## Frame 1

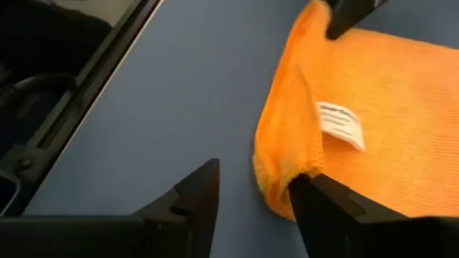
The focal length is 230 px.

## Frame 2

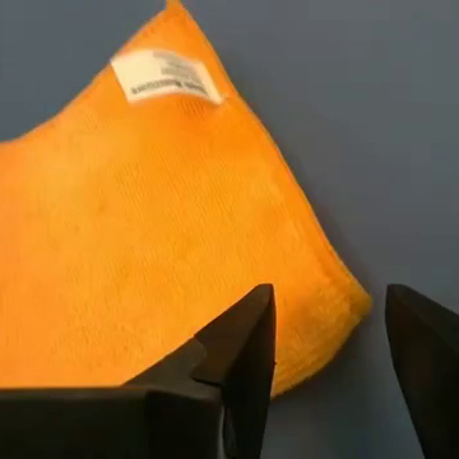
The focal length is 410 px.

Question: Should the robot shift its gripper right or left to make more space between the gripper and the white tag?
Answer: right

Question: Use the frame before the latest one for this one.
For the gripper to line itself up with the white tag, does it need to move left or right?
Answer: right

